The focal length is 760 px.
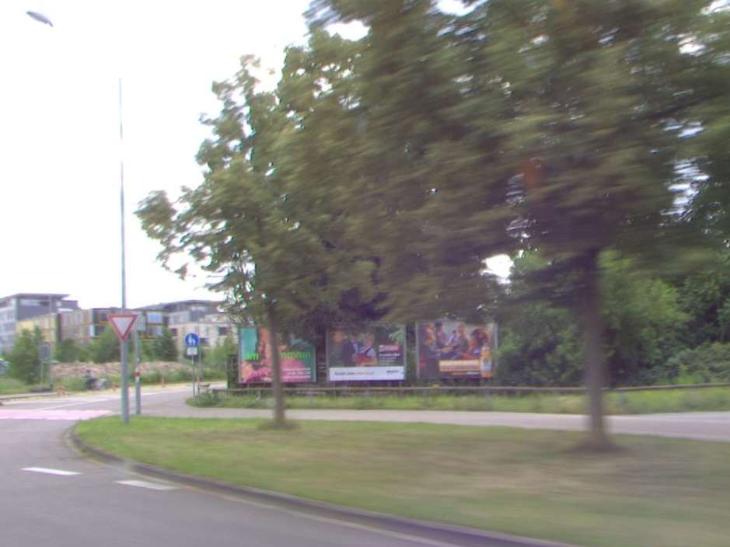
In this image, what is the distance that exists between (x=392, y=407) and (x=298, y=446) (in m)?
11.4

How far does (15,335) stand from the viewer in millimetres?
71262

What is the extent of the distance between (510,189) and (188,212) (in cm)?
1204

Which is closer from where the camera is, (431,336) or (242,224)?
(242,224)

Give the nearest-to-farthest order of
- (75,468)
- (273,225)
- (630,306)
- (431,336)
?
1. (75,468)
2. (273,225)
3. (630,306)
4. (431,336)

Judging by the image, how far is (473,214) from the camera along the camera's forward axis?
388 inches

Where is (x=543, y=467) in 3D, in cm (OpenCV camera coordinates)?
(273, 287, 1133)

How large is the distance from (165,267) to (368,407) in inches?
355

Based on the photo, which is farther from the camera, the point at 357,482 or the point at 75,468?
the point at 75,468

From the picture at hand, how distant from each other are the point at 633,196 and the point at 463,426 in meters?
10.5

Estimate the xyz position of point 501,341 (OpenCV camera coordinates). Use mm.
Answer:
(6217, 2934, 34310)

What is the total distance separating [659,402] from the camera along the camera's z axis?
2116 centimetres

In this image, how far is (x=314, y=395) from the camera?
3471 cm

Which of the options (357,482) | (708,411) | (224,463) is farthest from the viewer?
(708,411)

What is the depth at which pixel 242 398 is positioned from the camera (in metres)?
30.9

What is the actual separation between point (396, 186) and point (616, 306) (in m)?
20.3

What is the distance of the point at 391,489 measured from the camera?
28.6ft

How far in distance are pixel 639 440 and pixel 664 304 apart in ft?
64.8

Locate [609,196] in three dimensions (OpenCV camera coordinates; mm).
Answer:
(2855, -879, 8725)

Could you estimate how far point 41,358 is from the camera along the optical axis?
7091cm

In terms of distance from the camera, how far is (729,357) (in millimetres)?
31586

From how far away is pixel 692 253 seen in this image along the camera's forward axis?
28.2 feet
